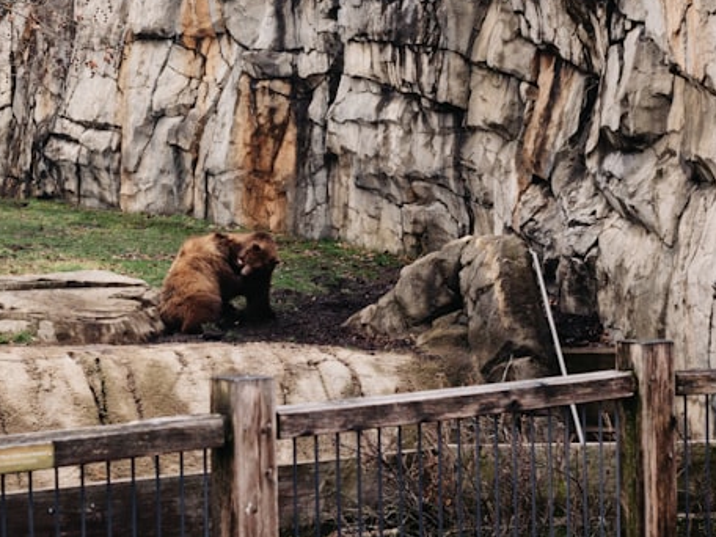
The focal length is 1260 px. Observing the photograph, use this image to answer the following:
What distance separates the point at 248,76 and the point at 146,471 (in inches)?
624

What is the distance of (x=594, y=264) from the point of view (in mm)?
14837

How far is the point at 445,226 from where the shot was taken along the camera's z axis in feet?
64.2

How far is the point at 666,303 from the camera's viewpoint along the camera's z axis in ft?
43.3

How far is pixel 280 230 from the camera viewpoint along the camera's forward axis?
23295mm

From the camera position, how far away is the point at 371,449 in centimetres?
808

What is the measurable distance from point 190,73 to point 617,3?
40.0 feet

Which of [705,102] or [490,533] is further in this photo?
[705,102]

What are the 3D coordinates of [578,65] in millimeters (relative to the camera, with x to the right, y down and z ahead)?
(2690, -2503, 15786)

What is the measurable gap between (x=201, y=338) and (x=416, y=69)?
7.32 m

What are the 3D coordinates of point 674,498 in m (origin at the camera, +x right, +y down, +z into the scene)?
(1.23, 0.90, 5.08)

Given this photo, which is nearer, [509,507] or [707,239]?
[509,507]

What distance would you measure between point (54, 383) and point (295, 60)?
12.7 meters

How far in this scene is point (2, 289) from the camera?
14.0 metres

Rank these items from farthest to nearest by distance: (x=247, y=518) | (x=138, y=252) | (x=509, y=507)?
(x=138, y=252) > (x=509, y=507) > (x=247, y=518)

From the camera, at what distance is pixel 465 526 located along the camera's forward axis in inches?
277

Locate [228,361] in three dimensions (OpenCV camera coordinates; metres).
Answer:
(-1.26, 0.91, 12.15)

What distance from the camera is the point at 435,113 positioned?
1949cm

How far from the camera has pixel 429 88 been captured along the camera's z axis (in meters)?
19.3

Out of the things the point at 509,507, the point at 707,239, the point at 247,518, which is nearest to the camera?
the point at 247,518

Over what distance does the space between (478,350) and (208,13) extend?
13.2 meters

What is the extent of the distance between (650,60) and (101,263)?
878 centimetres
